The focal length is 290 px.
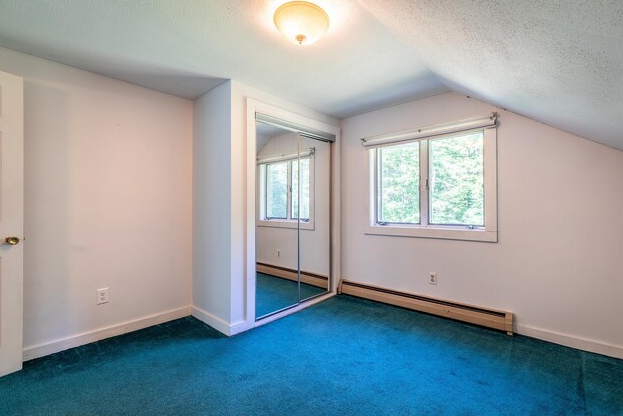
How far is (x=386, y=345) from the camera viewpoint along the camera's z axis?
2.38 meters

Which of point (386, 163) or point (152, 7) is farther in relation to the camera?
point (386, 163)

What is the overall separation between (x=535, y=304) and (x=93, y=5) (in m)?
3.83

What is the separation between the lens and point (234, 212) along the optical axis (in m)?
2.62

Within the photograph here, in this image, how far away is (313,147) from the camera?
358 centimetres

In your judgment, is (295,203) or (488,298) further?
(295,203)

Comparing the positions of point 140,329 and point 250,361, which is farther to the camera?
point 140,329

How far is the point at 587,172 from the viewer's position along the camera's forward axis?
2.28m

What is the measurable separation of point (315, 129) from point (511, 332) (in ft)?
9.24

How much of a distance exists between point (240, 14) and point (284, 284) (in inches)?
102

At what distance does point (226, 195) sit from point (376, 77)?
1.72m

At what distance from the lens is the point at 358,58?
7.28 feet

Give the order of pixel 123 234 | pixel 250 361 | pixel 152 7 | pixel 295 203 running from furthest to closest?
1. pixel 295 203
2. pixel 123 234
3. pixel 250 361
4. pixel 152 7

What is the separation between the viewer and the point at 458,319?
2830mm

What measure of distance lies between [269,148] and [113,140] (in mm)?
1413

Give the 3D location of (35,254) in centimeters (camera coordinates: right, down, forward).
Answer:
(-209, 35, 219)

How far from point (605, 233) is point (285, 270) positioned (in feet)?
9.40

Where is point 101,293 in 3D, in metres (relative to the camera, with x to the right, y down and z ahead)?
(-1.82, 0.74, 2.50)

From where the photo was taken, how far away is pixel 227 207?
2.63m

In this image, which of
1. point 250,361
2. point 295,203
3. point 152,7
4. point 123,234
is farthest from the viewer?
point 295,203

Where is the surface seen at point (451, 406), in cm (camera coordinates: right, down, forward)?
(81, 115, 166)

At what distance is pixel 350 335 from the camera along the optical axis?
2567 millimetres

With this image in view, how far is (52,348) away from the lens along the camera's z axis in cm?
224
